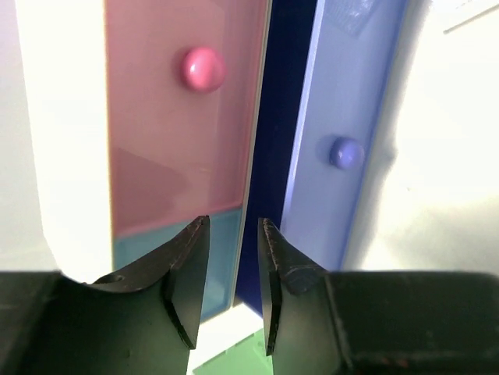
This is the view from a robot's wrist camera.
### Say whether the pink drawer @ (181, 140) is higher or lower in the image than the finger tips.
higher

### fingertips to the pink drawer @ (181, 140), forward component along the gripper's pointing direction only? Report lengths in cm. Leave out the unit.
2.6

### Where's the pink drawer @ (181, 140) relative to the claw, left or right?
left

